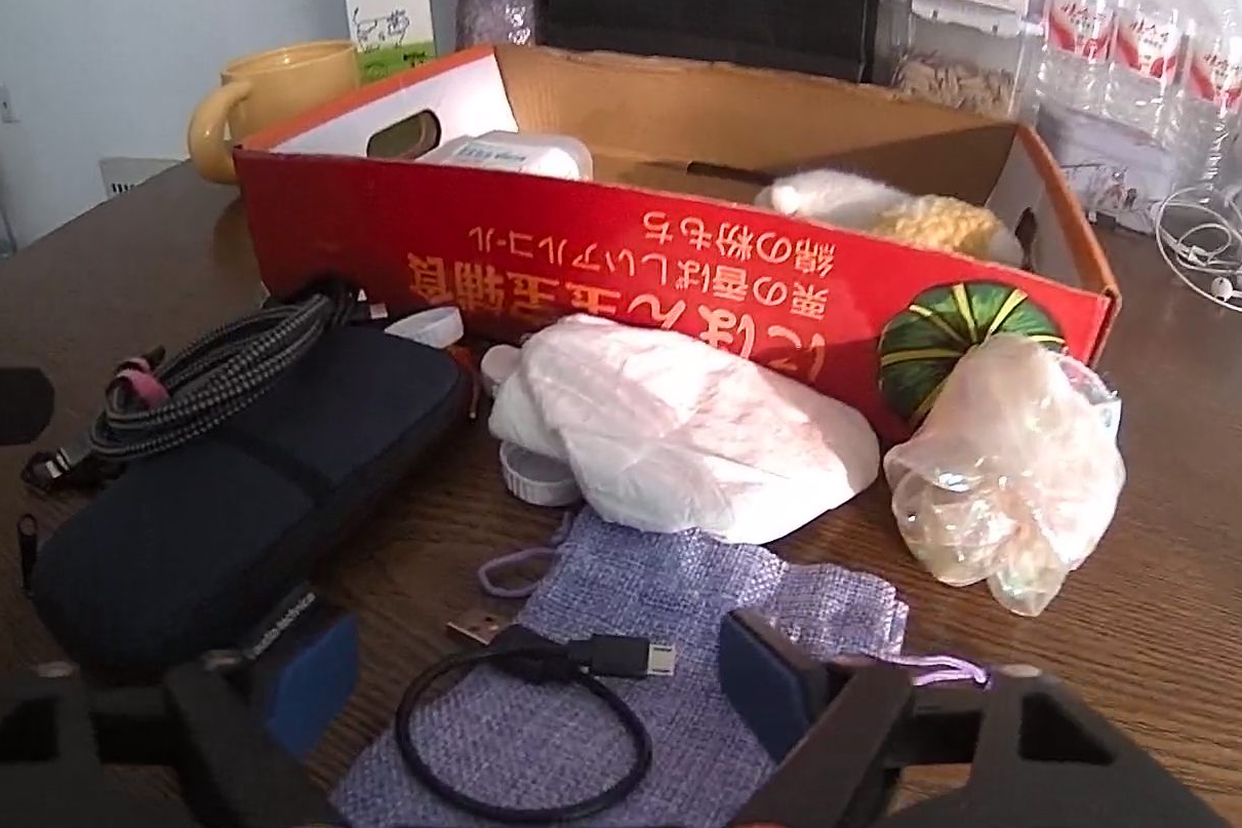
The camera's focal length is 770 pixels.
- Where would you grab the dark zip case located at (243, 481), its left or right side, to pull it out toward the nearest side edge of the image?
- Left
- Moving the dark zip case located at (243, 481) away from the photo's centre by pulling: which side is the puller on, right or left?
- Left
